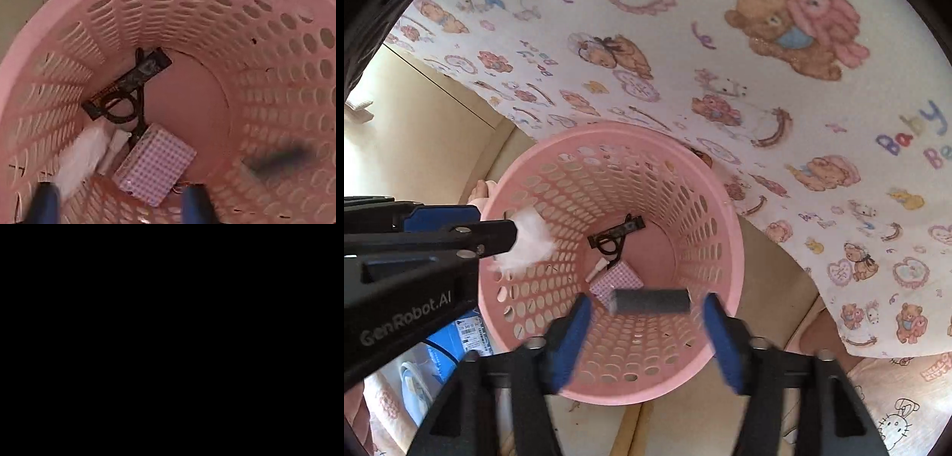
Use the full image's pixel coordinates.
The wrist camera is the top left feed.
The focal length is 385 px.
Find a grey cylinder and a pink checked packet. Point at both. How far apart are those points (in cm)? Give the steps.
Grey cylinder: at (277, 158), depth: about 30.9 cm
Pink checked packet: at (157, 165), depth: about 36.7 cm
Difference across the image: about 10.1 cm
Depth difference = 36.7 - 30.9 = 5.8 cm
Distance = sqrt(difference across the image^2 + depth difference^2) = sqrt(10.1^2 + 5.8^2) = 11.6 cm
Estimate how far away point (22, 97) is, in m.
0.190
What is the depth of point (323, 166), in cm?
24.8
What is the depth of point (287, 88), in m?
0.281
